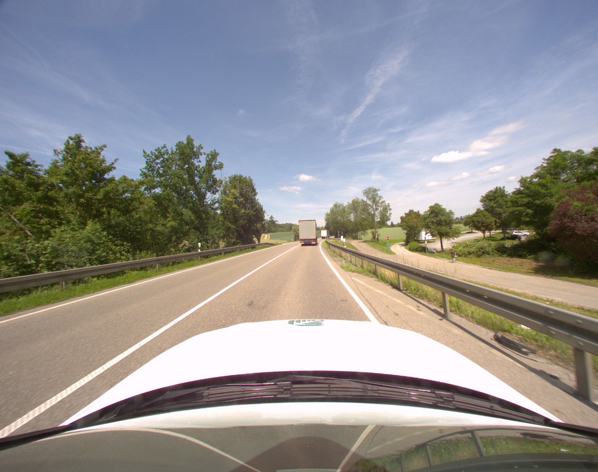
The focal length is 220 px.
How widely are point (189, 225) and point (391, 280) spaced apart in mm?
22543

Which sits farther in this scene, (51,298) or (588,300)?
(588,300)

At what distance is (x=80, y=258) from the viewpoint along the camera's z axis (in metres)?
11.5

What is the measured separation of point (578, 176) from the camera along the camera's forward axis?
33.0m

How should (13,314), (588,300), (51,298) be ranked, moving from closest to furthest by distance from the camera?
(13,314)
(51,298)
(588,300)

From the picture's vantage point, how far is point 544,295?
14588mm

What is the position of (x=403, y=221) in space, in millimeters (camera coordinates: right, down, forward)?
(28802, -3654, 63984)

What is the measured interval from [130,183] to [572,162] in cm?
5094

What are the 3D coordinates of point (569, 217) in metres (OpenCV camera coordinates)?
(21.48, -1.39, 18.07)

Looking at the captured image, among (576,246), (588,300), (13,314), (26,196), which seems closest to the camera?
(13,314)

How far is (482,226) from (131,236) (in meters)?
57.4

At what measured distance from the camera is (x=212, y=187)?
2684cm

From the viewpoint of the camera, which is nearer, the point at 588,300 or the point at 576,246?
the point at 588,300

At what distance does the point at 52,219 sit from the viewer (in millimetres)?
11538

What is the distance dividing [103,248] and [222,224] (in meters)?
18.1

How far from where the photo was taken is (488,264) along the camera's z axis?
25.7 metres

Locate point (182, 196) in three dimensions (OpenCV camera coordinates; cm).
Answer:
(-1139, -357, 2120)

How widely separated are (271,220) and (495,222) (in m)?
54.8

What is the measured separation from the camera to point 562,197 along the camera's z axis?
23571 millimetres

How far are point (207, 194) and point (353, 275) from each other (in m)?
21.0

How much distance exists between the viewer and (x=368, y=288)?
6.27 m

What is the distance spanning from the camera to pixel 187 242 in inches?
757

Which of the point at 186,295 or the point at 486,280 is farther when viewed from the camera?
the point at 486,280
